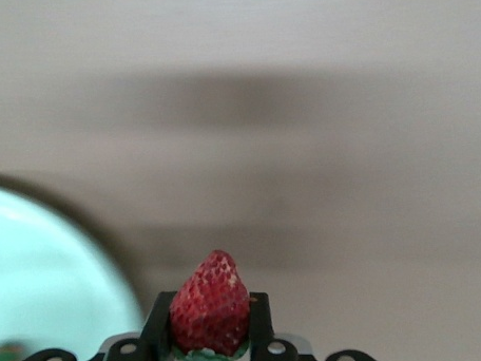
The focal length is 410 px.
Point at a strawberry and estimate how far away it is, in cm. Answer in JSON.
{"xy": [209, 310], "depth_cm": 13.2}
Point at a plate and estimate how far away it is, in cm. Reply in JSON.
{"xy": [26, 279], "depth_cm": 24.4}
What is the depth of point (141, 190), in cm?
23.1
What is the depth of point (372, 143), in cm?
22.2
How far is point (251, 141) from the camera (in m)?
0.223
